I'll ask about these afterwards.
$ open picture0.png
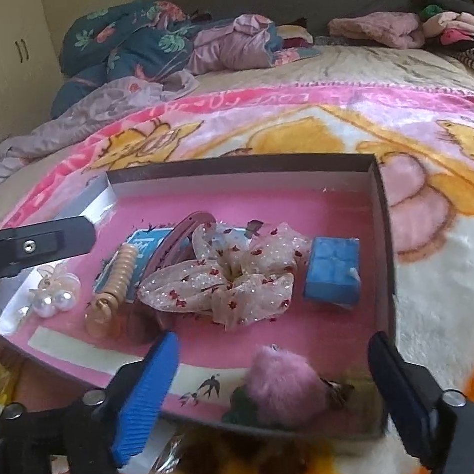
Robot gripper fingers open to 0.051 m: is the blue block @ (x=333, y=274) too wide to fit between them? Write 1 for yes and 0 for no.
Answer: 0
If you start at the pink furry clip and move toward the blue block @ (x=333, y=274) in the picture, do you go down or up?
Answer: Up.
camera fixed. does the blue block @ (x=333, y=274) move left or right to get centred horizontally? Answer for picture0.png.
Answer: Left.
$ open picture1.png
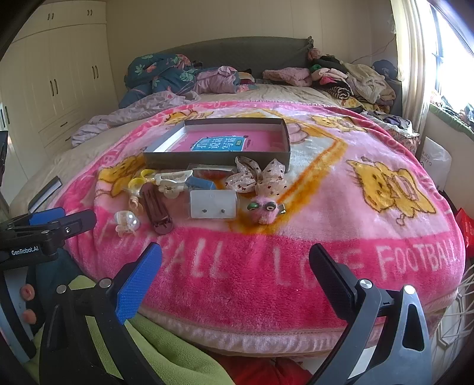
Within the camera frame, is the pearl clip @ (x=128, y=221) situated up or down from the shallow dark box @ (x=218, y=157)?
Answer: Down.
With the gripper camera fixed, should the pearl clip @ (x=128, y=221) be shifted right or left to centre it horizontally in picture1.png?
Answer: Right.
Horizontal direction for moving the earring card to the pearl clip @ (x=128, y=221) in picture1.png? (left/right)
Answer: Left.
